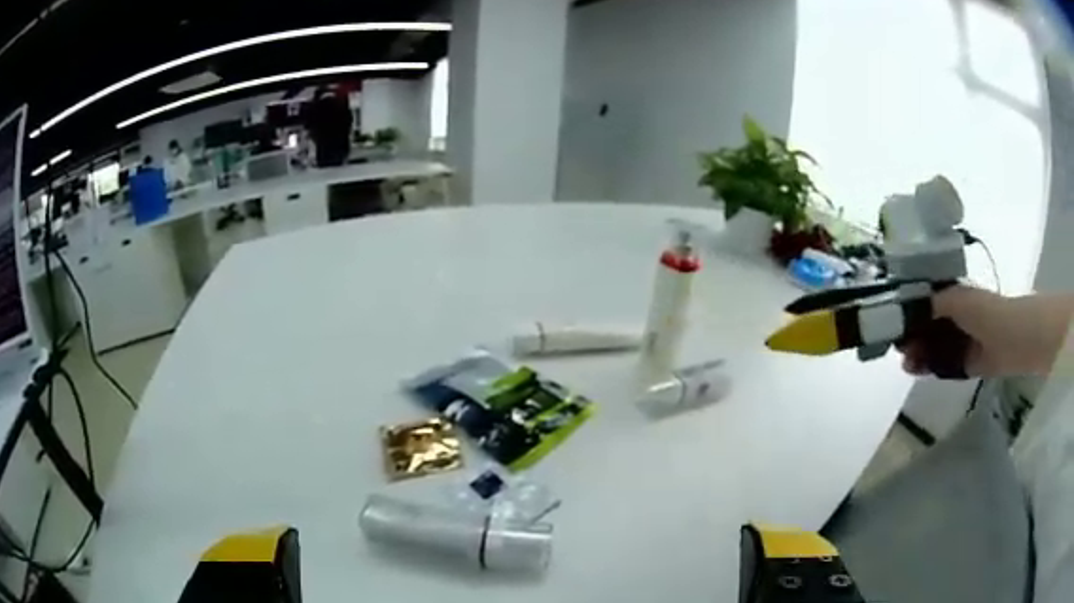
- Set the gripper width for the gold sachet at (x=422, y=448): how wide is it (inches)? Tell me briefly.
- I'd say 2.5 inches.
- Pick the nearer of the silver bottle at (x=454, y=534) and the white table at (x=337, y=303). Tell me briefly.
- the silver bottle
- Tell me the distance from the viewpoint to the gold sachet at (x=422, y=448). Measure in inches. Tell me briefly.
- 12.5 inches from the camera.
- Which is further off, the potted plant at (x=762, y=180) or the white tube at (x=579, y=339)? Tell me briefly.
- The potted plant lies farther out.
